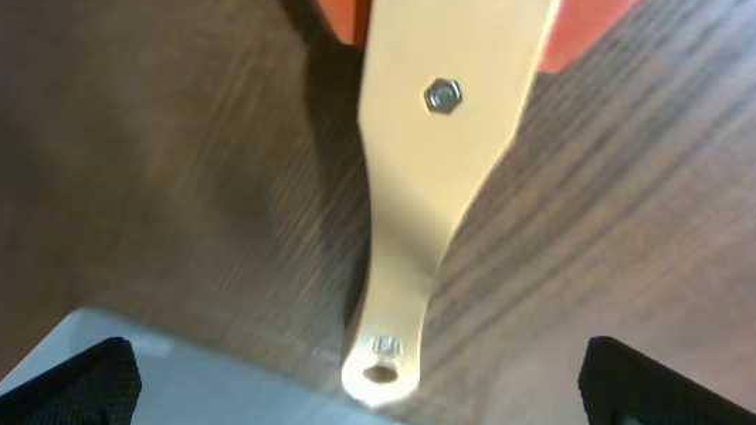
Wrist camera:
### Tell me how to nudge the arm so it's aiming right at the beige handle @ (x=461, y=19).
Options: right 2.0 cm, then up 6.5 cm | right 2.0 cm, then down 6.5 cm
right 2.0 cm, then up 6.5 cm

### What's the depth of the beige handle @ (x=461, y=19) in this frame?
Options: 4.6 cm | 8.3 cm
8.3 cm

